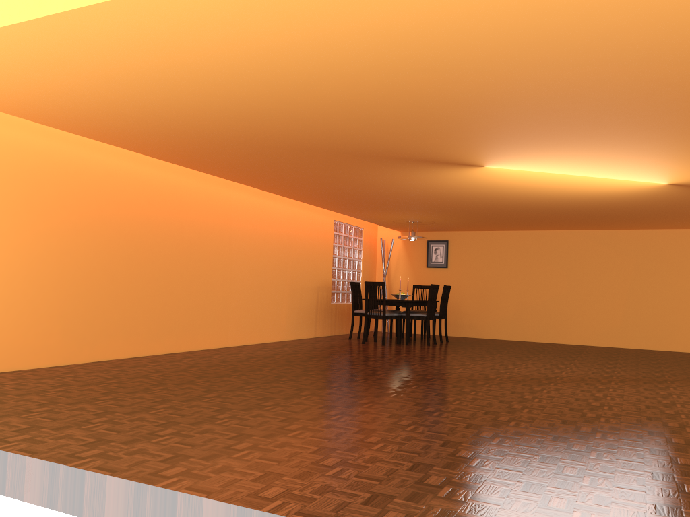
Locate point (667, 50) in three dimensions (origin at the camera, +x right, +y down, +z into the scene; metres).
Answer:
(1.33, -0.86, 2.47)

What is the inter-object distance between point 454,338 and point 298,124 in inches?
244

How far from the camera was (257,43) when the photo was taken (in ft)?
8.40

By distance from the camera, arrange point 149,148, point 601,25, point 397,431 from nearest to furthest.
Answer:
1. point 601,25
2. point 397,431
3. point 149,148

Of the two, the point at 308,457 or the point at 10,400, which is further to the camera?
the point at 10,400

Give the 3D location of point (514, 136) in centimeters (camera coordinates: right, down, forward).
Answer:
(110, -79, 388)

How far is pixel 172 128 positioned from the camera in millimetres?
4003

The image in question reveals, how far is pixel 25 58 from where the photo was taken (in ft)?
9.32

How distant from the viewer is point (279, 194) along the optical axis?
21.8 ft

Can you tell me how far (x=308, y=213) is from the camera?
8195mm

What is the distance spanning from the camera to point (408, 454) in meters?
2.48

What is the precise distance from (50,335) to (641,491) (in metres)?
4.14

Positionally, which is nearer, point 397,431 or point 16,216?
point 397,431

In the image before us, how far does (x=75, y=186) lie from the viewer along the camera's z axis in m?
4.78

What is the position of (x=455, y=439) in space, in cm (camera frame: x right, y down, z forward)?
(51, 84, 278)

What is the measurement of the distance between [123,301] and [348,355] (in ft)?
7.46

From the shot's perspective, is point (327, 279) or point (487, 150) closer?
point (487, 150)

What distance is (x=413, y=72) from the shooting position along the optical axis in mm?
2827

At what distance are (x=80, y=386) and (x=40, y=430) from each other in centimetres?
118

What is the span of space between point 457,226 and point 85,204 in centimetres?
571

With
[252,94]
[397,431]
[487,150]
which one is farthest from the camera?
[487,150]

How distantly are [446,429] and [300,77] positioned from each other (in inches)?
74.4

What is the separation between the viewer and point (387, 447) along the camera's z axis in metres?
2.59
